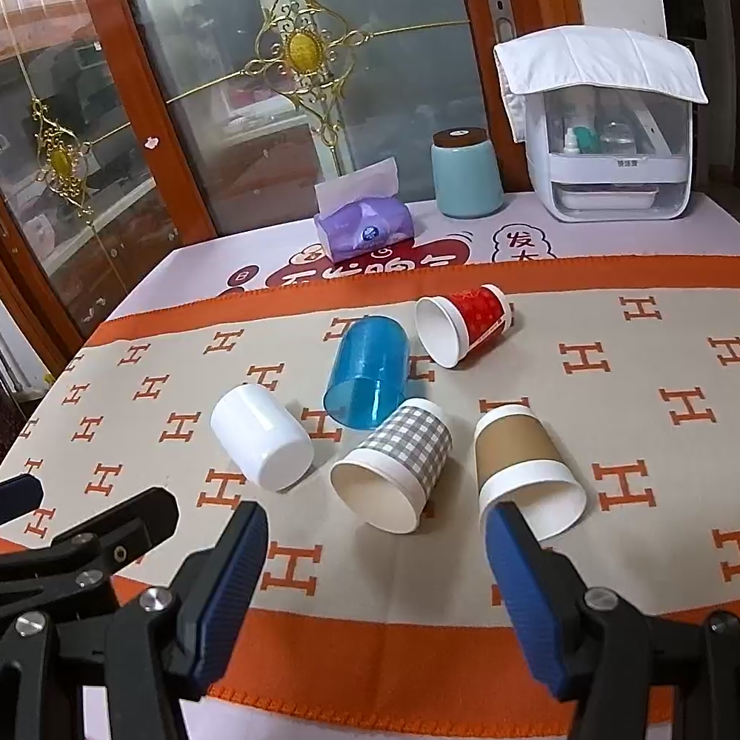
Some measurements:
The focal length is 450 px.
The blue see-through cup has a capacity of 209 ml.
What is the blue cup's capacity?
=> The blue cup's capacity is 209 ml.
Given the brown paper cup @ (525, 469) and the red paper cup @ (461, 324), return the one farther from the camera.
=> The red paper cup
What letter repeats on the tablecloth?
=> The letter H
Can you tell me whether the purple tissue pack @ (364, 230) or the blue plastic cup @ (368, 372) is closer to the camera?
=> The blue plastic cup
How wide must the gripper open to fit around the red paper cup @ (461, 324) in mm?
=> Around 60 mm
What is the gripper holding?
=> The gripper isn't holding anything.
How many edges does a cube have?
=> Twelve edges
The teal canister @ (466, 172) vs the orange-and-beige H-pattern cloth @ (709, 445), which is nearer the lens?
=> The orange-and-beige H-pattern cloth
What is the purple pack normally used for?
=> It dispenses tissues for wiping and cleaning.
